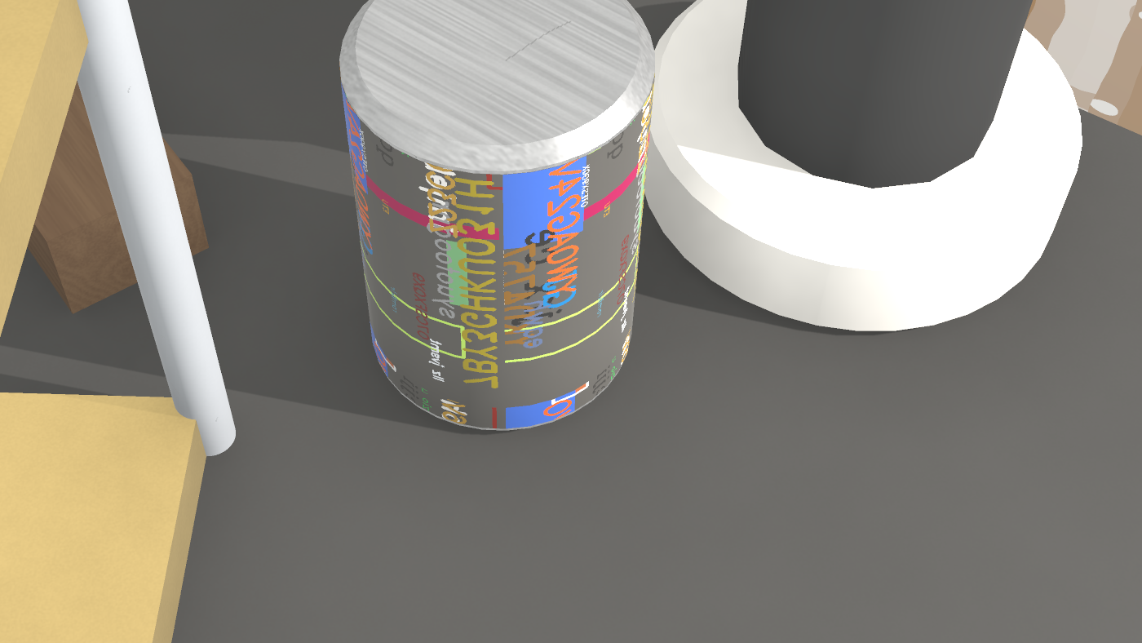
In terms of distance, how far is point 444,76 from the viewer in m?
0.363

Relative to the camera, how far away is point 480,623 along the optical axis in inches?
15.77

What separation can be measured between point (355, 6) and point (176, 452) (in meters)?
0.195

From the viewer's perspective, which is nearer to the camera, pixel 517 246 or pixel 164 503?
pixel 517 246

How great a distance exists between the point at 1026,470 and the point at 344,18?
0.267 metres

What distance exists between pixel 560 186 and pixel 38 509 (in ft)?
0.513

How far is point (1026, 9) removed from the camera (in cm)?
42.5

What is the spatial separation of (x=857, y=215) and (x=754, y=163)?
33 mm

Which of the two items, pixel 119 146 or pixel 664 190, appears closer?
pixel 119 146

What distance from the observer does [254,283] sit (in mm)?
466

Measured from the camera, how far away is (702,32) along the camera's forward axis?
0.486m

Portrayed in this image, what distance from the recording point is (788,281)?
17.56 inches

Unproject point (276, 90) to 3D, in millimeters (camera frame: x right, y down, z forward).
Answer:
(-95, -75, 515)

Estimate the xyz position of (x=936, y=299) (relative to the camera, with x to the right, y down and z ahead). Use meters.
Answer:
(0.103, -0.006, 0.448)

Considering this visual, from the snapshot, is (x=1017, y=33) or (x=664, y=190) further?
(x=664, y=190)

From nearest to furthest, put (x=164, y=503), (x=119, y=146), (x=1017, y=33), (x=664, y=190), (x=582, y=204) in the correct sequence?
(x=119, y=146) → (x=582, y=204) → (x=164, y=503) → (x=1017, y=33) → (x=664, y=190)

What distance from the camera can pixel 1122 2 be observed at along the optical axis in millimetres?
659

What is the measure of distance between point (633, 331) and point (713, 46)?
0.304ft

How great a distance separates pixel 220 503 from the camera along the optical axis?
0.420 m

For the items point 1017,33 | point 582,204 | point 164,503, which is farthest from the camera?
point 1017,33

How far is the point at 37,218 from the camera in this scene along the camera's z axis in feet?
1.435

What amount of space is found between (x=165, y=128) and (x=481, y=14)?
16.6 centimetres

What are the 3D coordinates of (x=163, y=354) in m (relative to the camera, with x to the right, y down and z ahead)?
(-0.101, 0.008, 0.395)
